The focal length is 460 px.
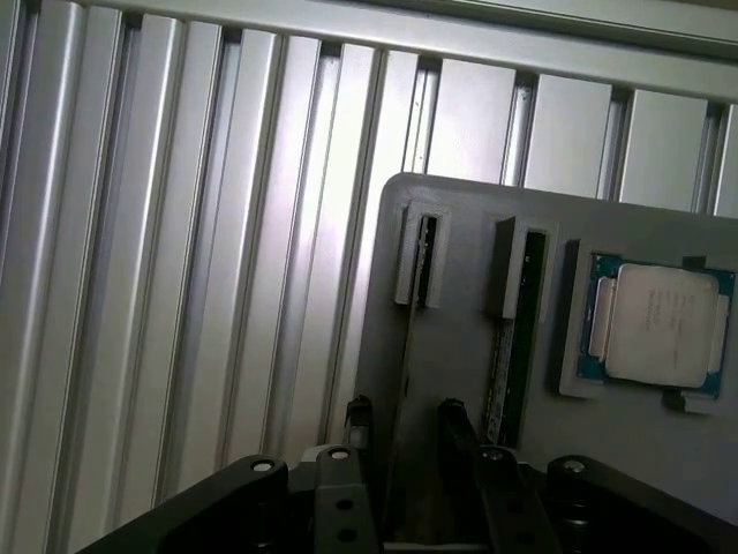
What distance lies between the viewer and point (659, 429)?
175mm

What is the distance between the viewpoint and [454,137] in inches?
7.16

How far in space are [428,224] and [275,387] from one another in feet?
0.294

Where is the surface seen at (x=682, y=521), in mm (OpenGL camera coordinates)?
(55, -42, -79)

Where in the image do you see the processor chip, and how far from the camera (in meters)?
(663,324), 0.161 meters

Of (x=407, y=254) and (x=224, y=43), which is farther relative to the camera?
(x=224, y=43)

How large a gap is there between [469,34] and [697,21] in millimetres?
92

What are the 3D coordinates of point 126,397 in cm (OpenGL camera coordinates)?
(-9.7, -4.6, -18.0)

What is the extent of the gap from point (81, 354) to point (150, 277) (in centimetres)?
4.2

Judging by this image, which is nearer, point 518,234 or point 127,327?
point 518,234

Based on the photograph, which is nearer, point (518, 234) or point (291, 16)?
point (518, 234)

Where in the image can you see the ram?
(415, 312)

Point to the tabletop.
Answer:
(172,287)

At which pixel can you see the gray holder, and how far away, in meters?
(461, 346), 0.174 meters

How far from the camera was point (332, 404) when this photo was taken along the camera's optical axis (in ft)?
0.599

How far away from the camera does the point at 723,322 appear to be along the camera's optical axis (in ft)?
0.535

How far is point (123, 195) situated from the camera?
18.1cm

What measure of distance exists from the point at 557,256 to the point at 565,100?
0.065 m

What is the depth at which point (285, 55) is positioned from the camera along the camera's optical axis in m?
0.182

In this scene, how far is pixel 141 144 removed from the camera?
181 millimetres

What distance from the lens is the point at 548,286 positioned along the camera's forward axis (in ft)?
0.491
